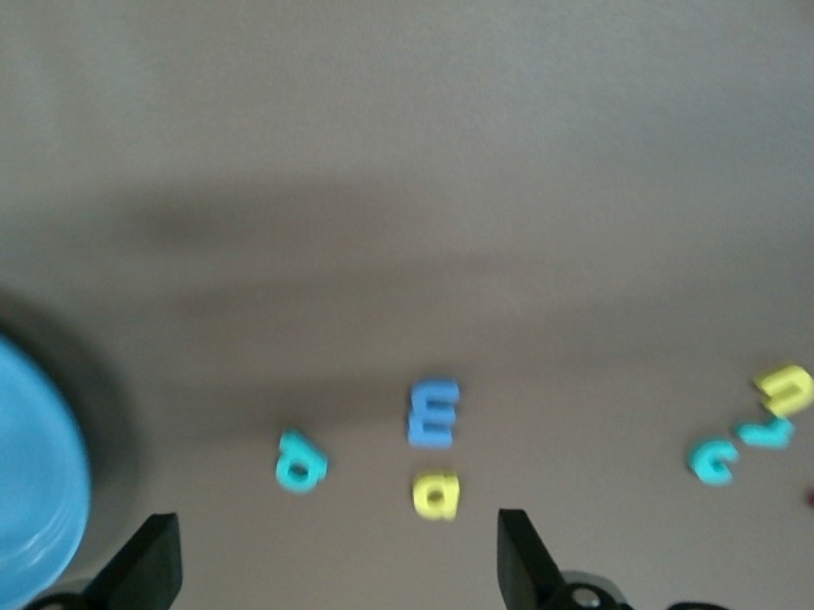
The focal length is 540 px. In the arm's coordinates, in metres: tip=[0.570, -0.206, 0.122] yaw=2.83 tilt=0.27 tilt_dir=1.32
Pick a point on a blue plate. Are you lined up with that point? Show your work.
Blue plate: at (8, 479)
Where the gripper would land: (350, 358)
Error right in the picture ≈ -0.187 m
Error up in the picture ≈ -0.062 m
Picture right, in the arm's axes = (cos(yaw), sin(yaw)) = (cos(2.83), sin(2.83)) = (-0.952, 0.307)
Picture up, in the arm's axes = (-sin(yaw), cos(yaw)) = (-0.307, -0.952)
Move = error right * picture right + error up * picture up = -0.187 * (-0.952, 0.307) + (-0.062) * (-0.307, -0.952) = (0.197, 0.002) m
Goal = tip + move = (0.570, -0.206) + (0.197, 0.002) = (0.767, -0.204) m
Length of the move = sqrt(0.197^2 + 0.002^2) = 0.197 m
Lined up (within 0.02 m)? 0.197 >= 0.02, so no
